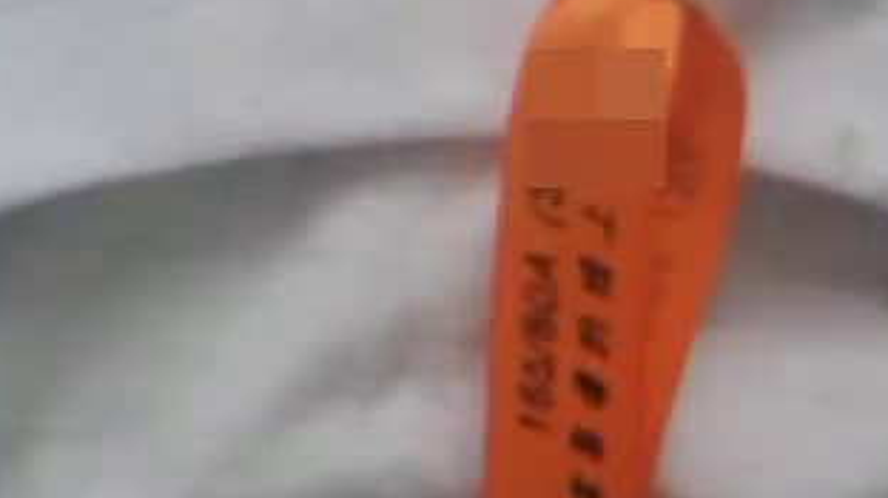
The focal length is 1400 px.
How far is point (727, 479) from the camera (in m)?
0.120
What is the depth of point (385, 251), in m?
0.116
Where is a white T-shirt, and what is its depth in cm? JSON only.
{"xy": [66, 12], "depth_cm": 11.2}
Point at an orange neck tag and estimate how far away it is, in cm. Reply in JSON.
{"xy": [630, 106], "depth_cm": 10.2}
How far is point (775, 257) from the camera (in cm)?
11.5
